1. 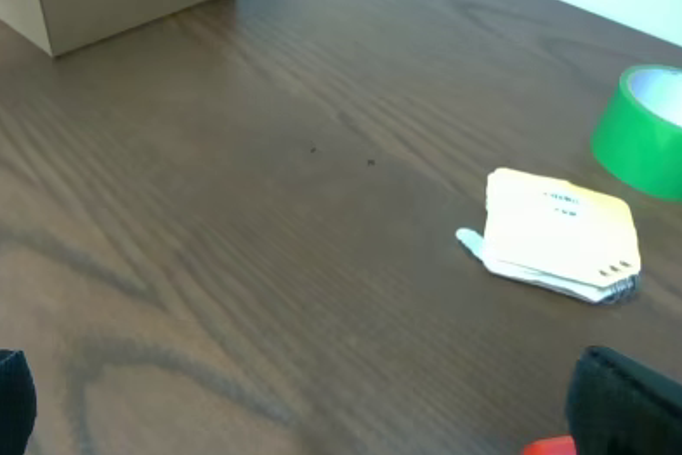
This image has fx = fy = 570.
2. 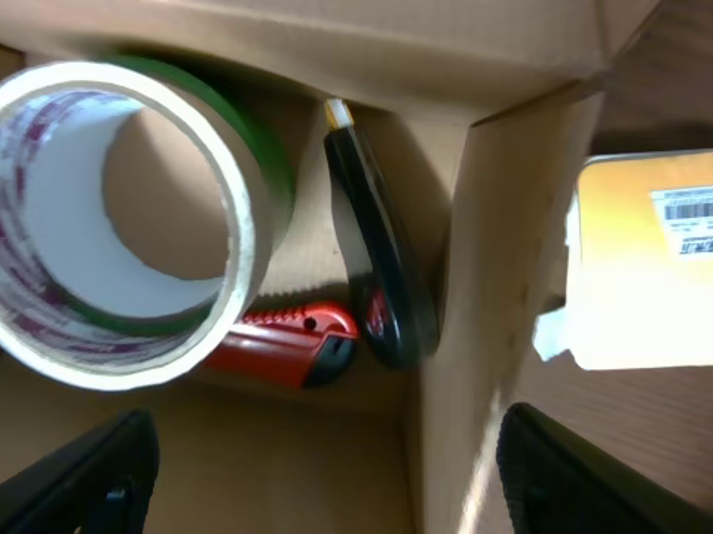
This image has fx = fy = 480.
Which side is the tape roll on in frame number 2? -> Left
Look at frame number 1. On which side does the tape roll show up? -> Right
